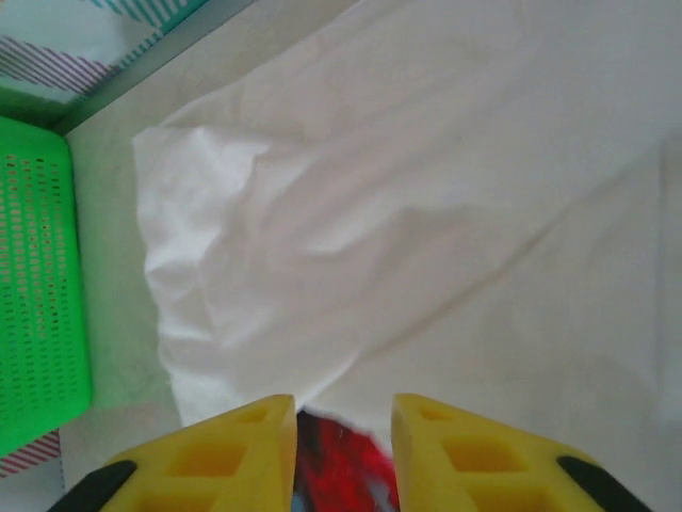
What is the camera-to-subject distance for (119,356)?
39.6 centimetres

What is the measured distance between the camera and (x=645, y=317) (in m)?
0.120

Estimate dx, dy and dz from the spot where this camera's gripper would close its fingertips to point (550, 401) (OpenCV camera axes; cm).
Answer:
(7.1, 1.3, 4.7)

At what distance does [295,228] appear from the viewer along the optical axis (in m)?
0.216

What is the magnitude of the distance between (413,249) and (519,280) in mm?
43

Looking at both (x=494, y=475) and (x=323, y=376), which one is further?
(x=323, y=376)

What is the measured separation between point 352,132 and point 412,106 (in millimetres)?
32

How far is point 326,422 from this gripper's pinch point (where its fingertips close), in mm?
130

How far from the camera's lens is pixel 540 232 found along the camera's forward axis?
0.137 m

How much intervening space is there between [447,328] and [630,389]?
6.1 centimetres

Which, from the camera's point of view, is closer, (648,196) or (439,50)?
(648,196)

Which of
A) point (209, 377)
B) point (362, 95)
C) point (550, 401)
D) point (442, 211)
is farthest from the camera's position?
point (209, 377)

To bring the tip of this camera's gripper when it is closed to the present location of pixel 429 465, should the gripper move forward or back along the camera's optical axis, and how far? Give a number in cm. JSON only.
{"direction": "back", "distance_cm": 3.1}

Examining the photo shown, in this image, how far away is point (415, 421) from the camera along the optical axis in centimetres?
7.5

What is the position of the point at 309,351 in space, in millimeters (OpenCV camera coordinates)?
(-14, 49, 217)

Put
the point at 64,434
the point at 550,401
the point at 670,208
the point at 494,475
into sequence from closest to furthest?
the point at 494,475 → the point at 670,208 → the point at 550,401 → the point at 64,434

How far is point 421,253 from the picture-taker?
0.551 ft

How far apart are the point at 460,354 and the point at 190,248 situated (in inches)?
7.95

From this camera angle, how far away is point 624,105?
119 millimetres

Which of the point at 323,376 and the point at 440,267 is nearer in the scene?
the point at 440,267

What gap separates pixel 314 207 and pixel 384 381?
3.45 inches

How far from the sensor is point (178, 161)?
28.9cm

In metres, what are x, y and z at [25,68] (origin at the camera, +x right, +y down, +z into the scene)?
(-0.276, -0.167, 0.369)

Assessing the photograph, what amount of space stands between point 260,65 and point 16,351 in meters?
0.356

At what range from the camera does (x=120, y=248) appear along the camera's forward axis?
14.59 inches

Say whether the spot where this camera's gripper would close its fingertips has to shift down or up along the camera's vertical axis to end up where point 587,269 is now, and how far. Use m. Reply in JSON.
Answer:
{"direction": "up", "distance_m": 0.031}

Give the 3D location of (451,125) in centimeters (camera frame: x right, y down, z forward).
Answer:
(4.3, -4.9, 15.5)
